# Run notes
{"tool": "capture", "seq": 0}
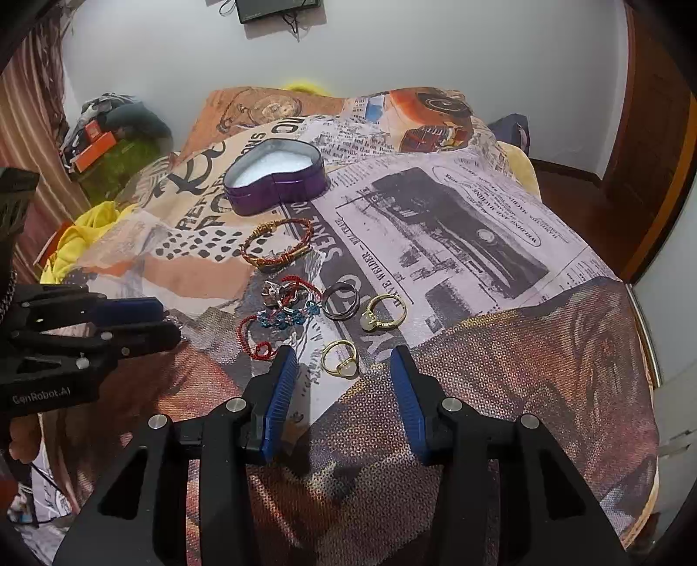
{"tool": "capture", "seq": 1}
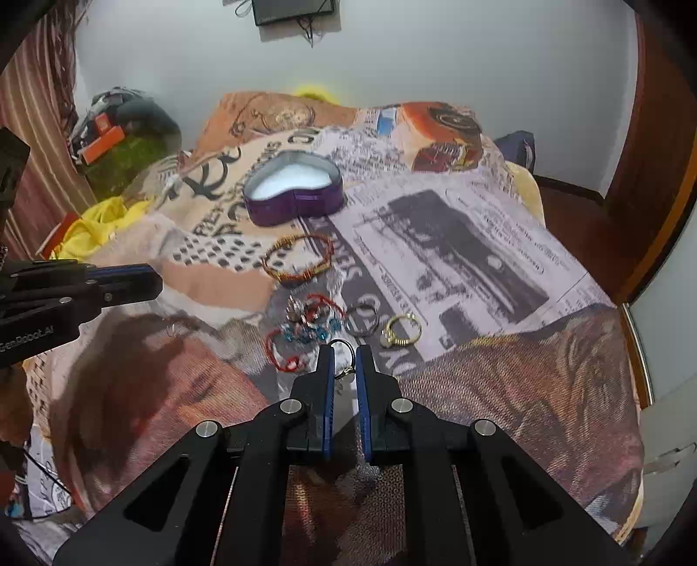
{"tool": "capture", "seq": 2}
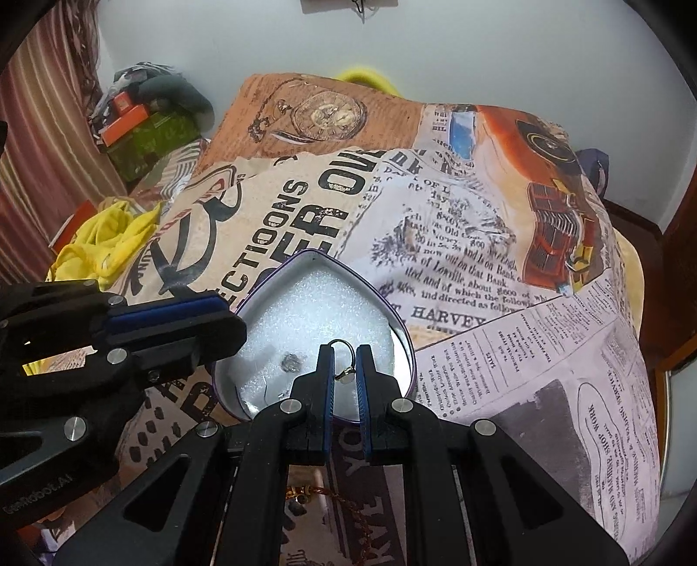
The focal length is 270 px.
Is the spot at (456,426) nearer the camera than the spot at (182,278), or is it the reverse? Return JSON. {"result": "spot at (456,426)"}
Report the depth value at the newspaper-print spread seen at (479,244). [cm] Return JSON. {"result_cm": 18.3}
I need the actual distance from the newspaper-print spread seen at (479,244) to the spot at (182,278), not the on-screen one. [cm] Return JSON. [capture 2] {"result_cm": 23.9}
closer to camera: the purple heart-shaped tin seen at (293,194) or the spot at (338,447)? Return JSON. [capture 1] {"result": "spot at (338,447)"}
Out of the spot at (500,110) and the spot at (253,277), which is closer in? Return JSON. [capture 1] {"result": "spot at (253,277)"}
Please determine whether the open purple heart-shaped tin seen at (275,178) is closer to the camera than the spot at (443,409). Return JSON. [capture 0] {"result": false}
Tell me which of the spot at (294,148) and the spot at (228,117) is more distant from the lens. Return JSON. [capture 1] {"result": "spot at (228,117)"}
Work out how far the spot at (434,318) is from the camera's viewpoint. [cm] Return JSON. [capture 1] {"result_cm": 15.3}
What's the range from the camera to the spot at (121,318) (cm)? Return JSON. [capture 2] {"result_cm": 7.3}
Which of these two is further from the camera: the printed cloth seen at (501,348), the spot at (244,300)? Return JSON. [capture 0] {"result": "spot at (244,300)"}
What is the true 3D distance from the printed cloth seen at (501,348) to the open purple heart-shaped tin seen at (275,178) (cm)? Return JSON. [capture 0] {"result_cm": 22.3}
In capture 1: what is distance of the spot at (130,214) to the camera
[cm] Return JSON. {"result_cm": 49.2}
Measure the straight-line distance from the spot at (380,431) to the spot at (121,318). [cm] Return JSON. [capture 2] {"result_cm": 9.6}
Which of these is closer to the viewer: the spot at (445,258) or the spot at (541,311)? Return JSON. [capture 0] {"result": "spot at (541,311)"}
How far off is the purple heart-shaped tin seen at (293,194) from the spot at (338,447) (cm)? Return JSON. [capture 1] {"result_cm": 21.5}
